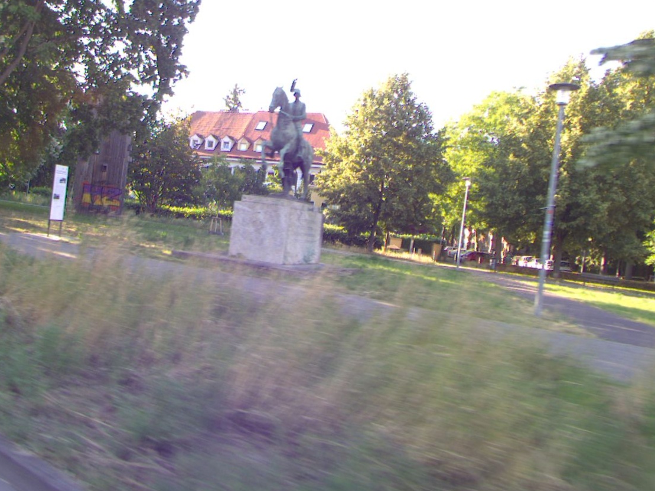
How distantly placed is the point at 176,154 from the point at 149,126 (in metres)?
25.8

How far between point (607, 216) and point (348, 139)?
52.2 feet

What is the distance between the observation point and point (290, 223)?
15720 millimetres

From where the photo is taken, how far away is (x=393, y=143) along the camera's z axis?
39237 mm

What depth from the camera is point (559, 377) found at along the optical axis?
629 centimetres

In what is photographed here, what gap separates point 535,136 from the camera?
121ft

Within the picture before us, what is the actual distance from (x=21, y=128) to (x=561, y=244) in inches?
1259

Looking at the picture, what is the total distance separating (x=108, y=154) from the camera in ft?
122

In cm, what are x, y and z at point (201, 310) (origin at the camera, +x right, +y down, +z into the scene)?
(-113, 56, 510)

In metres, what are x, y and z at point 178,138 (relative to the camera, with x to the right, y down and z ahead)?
(-13.51, -9.37, 51.37)

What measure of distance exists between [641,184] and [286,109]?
2568 centimetres

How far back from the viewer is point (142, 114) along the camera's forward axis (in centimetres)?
2192

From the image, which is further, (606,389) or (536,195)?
(536,195)

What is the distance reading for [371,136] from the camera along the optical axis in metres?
38.5

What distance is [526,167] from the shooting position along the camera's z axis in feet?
115

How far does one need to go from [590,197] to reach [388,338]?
3111 cm

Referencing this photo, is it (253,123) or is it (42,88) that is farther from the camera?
(253,123)

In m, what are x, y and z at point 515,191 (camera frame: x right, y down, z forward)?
(10.92, -3.11, 35.89)

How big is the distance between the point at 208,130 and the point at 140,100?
53116 millimetres

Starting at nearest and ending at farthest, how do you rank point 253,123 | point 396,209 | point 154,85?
point 154,85 → point 396,209 → point 253,123

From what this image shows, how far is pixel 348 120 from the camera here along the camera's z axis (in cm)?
4141

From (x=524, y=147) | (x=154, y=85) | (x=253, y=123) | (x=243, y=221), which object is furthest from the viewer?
(x=253, y=123)

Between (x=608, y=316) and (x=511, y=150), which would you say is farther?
(x=511, y=150)
